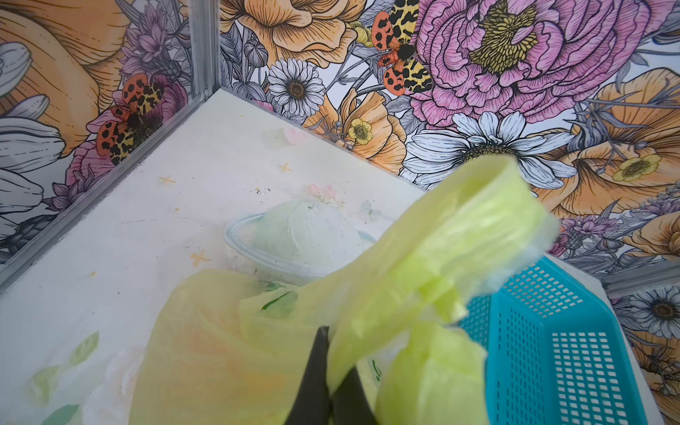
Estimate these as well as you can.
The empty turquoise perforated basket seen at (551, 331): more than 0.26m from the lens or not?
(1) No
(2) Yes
(2) Yes
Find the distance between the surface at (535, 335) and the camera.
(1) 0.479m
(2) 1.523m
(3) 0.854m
(1) 0.479m
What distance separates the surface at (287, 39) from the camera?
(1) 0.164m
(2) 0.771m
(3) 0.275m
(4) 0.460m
(4) 0.460m
